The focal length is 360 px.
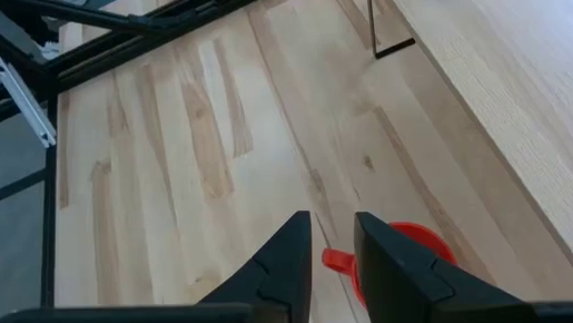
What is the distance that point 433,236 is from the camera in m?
0.304

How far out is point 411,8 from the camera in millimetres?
339

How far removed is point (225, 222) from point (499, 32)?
36.0cm

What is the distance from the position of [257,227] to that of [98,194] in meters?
0.261

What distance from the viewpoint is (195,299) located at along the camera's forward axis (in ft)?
1.421

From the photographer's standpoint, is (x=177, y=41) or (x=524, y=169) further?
(x=177, y=41)

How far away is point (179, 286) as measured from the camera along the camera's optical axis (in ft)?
1.461

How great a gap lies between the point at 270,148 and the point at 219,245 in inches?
5.59

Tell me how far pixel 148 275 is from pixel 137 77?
0.344 m

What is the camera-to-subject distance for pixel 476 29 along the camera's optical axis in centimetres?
30.7

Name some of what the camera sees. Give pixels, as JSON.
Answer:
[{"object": "mug", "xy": [428, 241]}]

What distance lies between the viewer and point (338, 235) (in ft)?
1.363

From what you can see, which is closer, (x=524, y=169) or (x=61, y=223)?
(x=524, y=169)

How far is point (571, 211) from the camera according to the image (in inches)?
8.87

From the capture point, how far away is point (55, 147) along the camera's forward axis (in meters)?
0.617

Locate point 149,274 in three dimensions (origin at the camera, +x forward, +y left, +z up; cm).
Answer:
(46.4, 17.2, -14.2)

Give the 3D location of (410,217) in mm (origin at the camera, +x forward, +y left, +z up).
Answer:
(400, -139, -63)

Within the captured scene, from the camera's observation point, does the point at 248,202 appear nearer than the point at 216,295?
No
